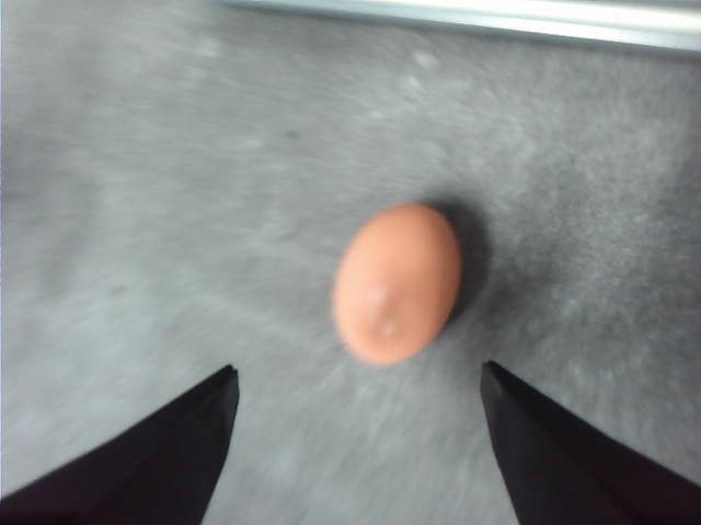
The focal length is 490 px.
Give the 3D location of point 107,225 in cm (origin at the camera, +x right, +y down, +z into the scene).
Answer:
(-14.0, -2.0, 27.6)

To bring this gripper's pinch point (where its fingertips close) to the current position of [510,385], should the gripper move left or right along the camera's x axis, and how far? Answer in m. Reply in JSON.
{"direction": "right", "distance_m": 0.031}

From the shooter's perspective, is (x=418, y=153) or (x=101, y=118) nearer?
(x=418, y=153)

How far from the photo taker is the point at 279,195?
9.33 inches

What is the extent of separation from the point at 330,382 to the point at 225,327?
0.060m

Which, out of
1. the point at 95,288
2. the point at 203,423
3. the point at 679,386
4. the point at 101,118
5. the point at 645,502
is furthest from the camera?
the point at 101,118

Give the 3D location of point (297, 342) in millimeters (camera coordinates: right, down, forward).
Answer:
(-27, 36, 218)

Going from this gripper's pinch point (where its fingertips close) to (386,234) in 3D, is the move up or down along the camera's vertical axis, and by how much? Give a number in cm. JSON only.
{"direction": "up", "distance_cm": 3.9}

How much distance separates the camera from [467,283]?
19.5 cm

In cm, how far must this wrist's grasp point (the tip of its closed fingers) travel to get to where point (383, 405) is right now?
8.1

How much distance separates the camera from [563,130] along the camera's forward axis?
0.192 metres

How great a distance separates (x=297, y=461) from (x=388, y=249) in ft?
0.331

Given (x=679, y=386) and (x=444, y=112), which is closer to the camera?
(x=679, y=386)

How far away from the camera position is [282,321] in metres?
0.223

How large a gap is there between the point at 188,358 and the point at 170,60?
169 mm

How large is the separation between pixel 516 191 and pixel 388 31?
10.1cm

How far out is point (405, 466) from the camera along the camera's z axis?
190mm

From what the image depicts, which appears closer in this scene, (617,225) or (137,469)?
(137,469)

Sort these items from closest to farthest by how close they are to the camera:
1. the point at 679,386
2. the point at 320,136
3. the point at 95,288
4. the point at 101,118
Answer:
the point at 679,386 → the point at 320,136 → the point at 95,288 → the point at 101,118

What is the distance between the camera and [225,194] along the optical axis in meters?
0.249

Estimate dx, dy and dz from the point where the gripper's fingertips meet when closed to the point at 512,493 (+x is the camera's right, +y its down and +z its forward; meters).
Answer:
(0.031, 0.020, -0.019)

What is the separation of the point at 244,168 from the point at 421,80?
0.096m

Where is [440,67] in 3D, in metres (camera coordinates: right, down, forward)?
(0.036, -0.085, 0.218)

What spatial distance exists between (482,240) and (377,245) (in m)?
0.047

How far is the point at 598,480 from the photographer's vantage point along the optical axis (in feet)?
0.237

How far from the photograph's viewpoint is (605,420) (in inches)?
6.61

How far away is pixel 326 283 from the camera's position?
0.218 meters
